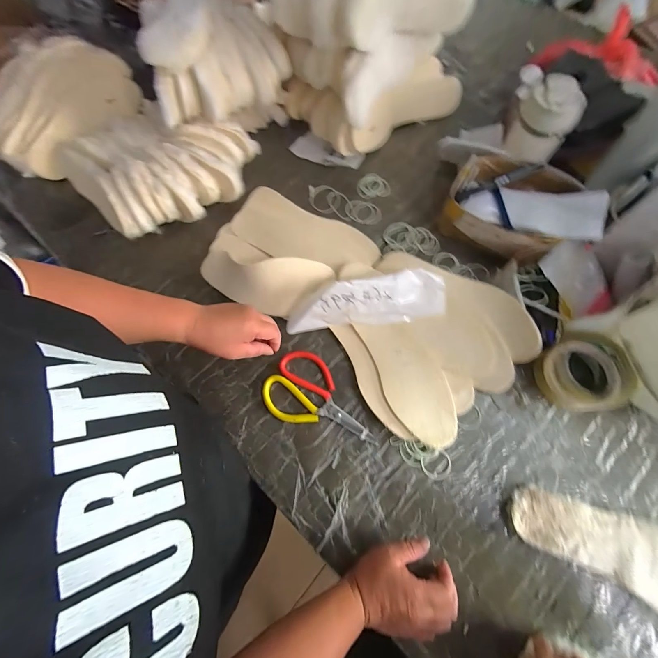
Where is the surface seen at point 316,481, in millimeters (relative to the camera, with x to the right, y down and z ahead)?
(-17, 219, 451)

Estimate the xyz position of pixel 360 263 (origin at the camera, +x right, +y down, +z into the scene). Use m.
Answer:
(0.056, -0.115, 0.530)

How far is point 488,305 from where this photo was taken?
46.7cm

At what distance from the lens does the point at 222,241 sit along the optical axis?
22.94 inches

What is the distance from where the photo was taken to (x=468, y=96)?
2.153 ft

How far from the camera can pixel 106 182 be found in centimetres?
53.8

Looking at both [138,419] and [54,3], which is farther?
[54,3]

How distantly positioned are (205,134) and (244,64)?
0.134 meters

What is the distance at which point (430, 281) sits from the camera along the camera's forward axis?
45.8cm

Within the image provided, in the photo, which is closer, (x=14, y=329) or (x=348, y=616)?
(x=14, y=329)

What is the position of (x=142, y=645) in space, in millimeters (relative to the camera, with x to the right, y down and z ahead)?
(-100, 171, 177)

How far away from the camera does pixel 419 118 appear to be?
2.115 ft

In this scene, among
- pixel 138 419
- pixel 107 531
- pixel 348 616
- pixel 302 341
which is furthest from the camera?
pixel 302 341

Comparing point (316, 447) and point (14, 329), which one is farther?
point (316, 447)

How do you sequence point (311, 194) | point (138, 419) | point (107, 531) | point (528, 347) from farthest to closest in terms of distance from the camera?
point (311, 194), point (528, 347), point (138, 419), point (107, 531)

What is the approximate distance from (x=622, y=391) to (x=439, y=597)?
1.144ft

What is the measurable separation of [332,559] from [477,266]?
1.680 feet

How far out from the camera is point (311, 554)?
89.0cm

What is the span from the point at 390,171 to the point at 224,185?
1.093 feet

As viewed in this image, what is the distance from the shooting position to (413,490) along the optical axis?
1.442 feet

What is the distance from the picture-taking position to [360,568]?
1.258ft

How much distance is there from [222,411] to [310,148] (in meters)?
0.546

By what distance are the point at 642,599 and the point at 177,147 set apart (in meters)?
0.931
